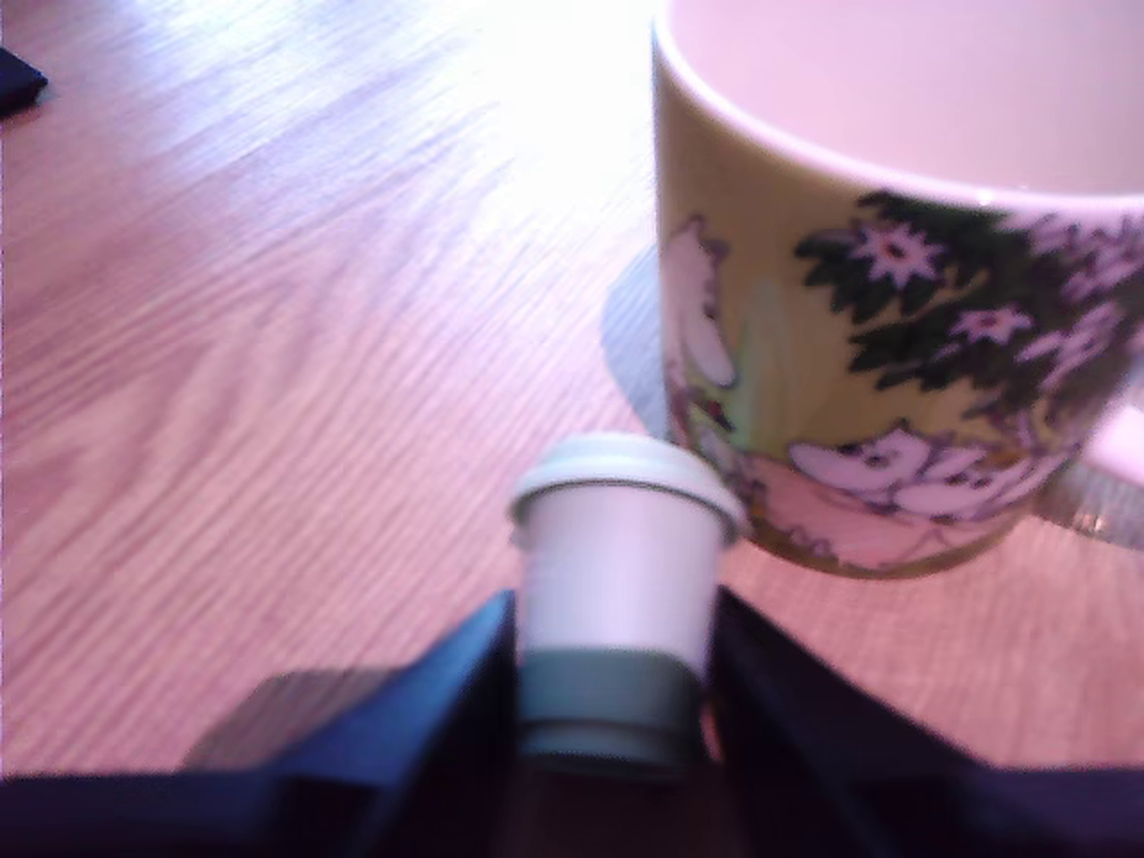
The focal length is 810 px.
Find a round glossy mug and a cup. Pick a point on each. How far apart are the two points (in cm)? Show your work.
Round glossy mug: at (903, 183), depth ≈ 8.0 cm
Cup: at (626, 519), depth ≈ 10.5 cm
Gap in the image plane ≈ 4.4 cm
Depth gap = 10.5 - 8.0 = 2.5 cm
Distance = √(gap in the image plane² + depth gap²) = √(4.4² + 2.5²) = 5.1 cm
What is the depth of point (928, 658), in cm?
13.1
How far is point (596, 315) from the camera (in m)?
0.186
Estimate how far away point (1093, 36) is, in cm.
12.4
